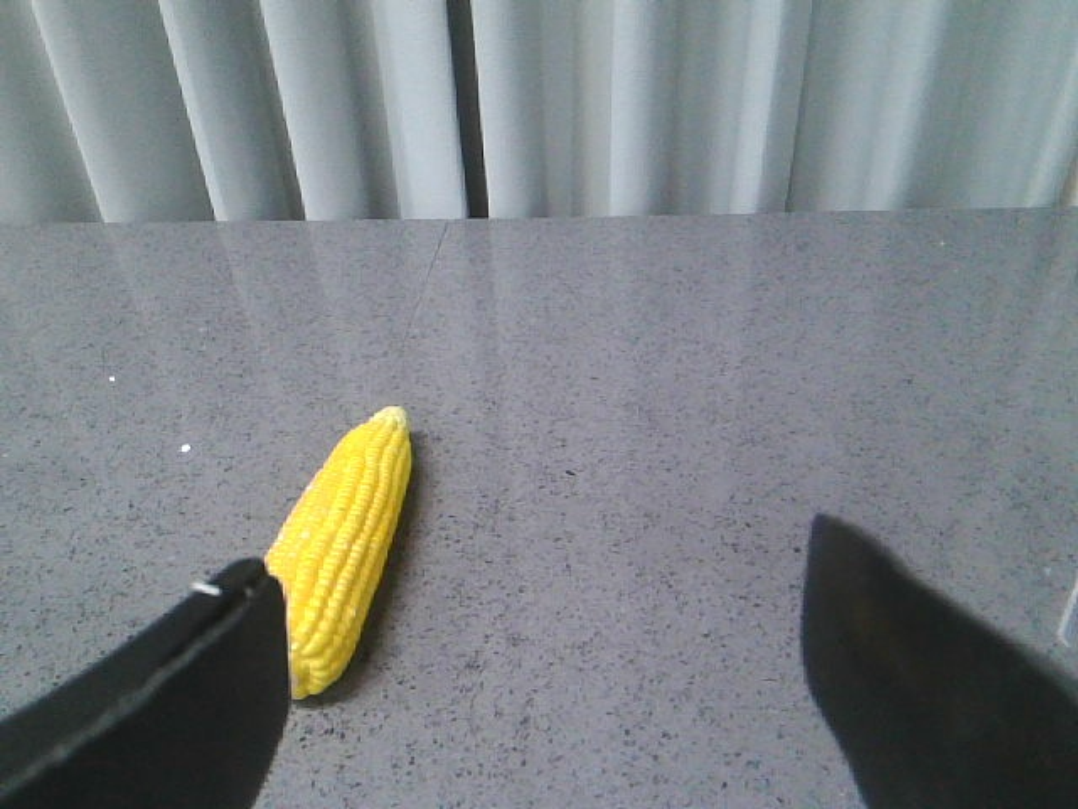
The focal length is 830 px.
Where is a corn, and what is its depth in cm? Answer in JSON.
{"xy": [327, 555], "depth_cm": 35.9}
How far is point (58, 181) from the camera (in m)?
0.798
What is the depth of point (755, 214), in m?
0.744
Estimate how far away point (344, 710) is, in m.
0.347
